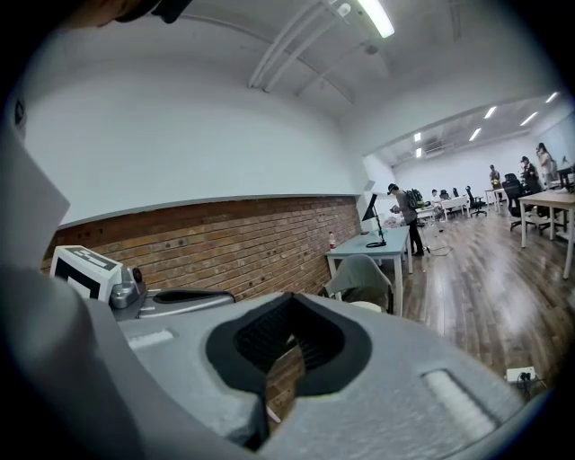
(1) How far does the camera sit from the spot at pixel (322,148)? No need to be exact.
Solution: 65 in.
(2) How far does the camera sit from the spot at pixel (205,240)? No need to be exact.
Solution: 32 in.
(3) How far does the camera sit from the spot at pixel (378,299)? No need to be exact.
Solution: 55 in.
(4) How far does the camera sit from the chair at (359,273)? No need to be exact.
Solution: 39 in.
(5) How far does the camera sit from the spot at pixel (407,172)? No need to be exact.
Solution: 175 in.
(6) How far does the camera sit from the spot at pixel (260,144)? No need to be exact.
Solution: 41 in.
